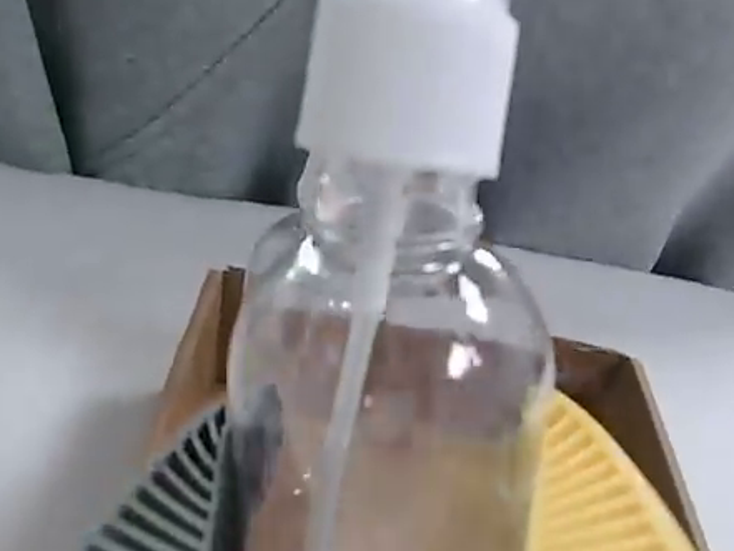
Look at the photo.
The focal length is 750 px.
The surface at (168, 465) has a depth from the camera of 103 mm.
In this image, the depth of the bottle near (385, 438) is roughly 87 mm.
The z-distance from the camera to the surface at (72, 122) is 448 mm.
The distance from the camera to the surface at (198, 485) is 99 mm.
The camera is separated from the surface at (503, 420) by 91 mm.
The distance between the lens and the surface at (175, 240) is 421 mm.
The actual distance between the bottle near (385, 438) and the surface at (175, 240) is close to 354 mm.
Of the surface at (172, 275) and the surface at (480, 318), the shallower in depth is the surface at (480, 318).
